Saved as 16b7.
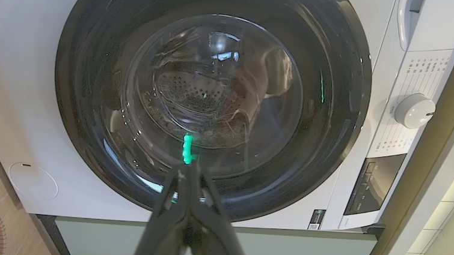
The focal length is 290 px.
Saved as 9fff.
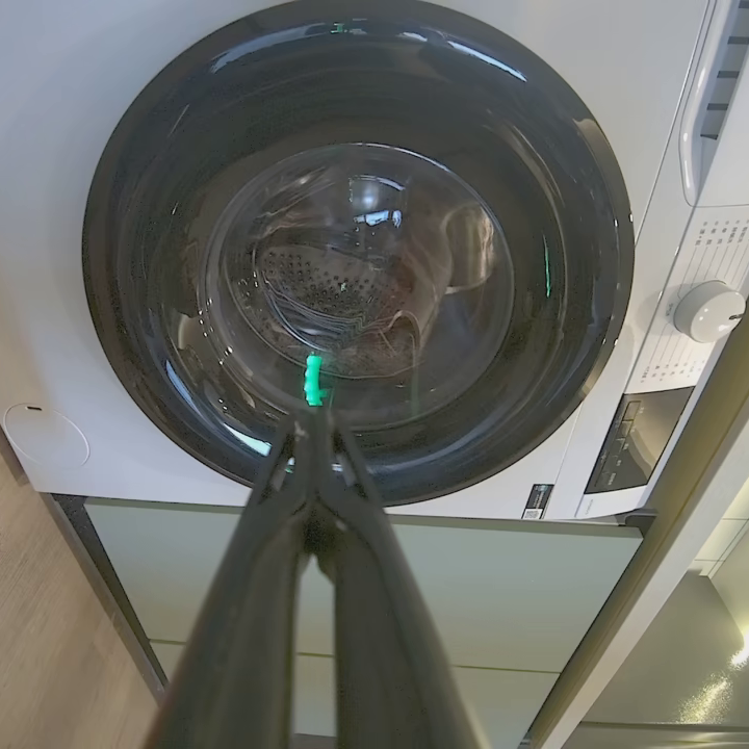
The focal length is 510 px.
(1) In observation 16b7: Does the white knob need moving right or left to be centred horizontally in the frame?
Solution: left
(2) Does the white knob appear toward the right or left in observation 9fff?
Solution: right
